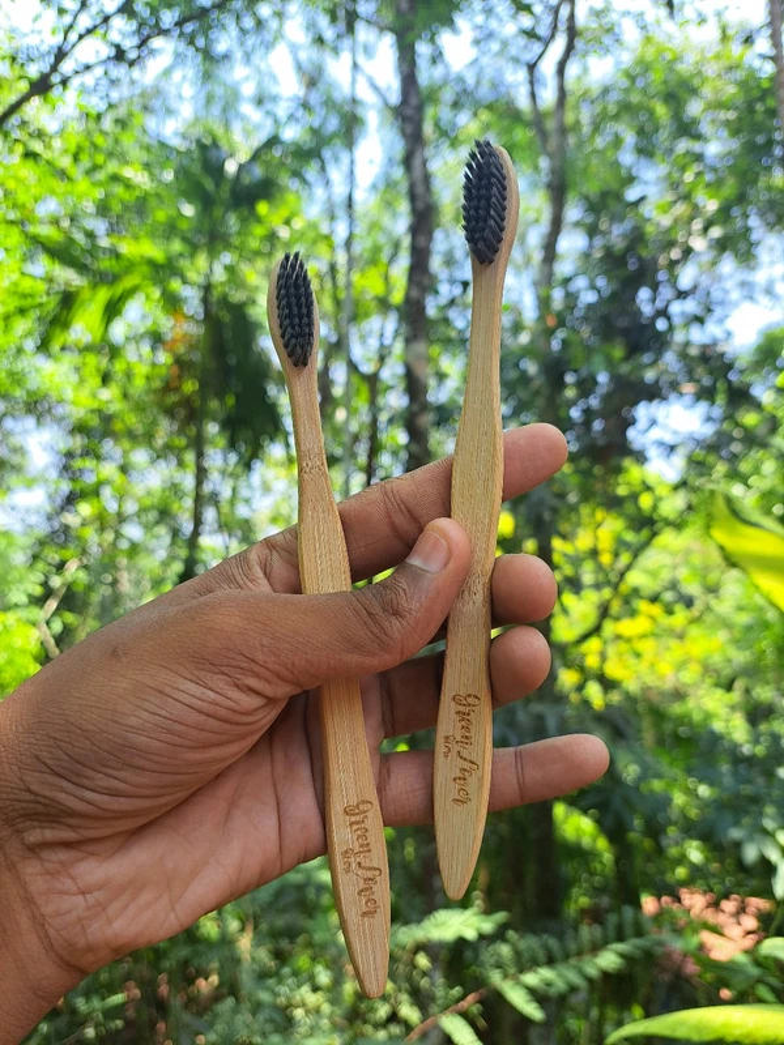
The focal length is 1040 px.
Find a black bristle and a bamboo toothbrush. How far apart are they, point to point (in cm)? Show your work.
Black bristle: pixel (484, 201), depth ≈ 24.5 cm
Bamboo toothbrush: pixel (481, 528), depth ≈ 24.6 cm
Offset in the image plane ≈ 7.7 cm
Depth offset = 24.6 - 24.5 = 0.1 cm
Total distance = √(offset in the image plane² + depth offset²) = √(7.7² + 0.1²) = 7.7 cm
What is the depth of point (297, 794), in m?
0.264
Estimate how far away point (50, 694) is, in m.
0.230
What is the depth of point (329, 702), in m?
0.242
